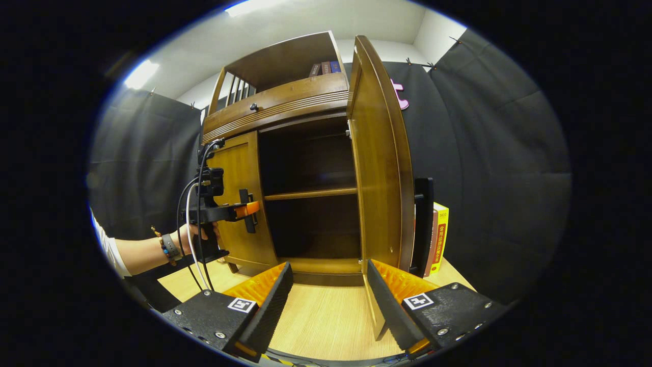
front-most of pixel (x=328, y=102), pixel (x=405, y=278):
pixel (x=405, y=278)
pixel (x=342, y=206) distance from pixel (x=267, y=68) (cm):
93.9
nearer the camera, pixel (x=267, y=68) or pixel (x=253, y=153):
pixel (x=253, y=153)
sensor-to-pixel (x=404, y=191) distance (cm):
9.8
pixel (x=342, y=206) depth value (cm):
72.6
